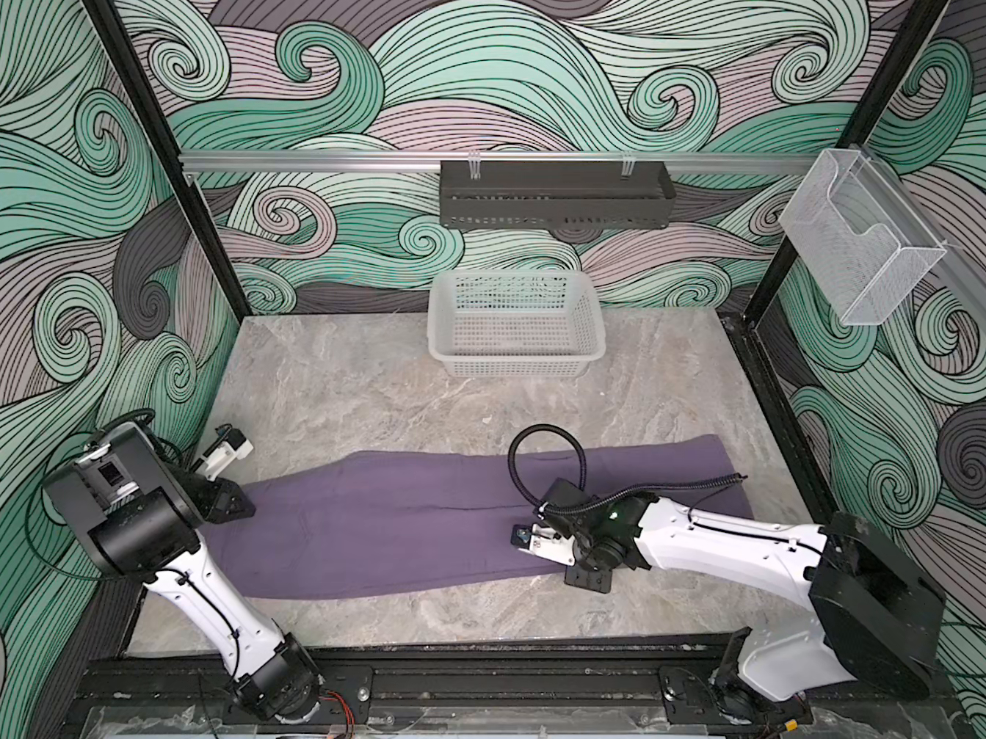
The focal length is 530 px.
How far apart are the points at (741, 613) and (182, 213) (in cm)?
120.3
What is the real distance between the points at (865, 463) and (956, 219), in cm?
41.9
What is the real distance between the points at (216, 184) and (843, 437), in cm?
126.8
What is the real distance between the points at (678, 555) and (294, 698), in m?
0.520
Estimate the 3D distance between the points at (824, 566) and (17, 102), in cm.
101.9
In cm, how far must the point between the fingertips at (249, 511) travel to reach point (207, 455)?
13.6
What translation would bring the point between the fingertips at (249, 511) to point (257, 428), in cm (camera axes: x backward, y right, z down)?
-12.4, -3.7, -12.7
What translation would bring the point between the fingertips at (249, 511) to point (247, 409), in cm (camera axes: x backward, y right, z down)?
-15.9, -7.2, -16.1
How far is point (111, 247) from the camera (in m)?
0.838
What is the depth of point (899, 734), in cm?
71.3
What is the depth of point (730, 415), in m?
1.063
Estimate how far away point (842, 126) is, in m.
0.939
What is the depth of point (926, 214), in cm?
79.4
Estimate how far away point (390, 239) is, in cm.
112.4
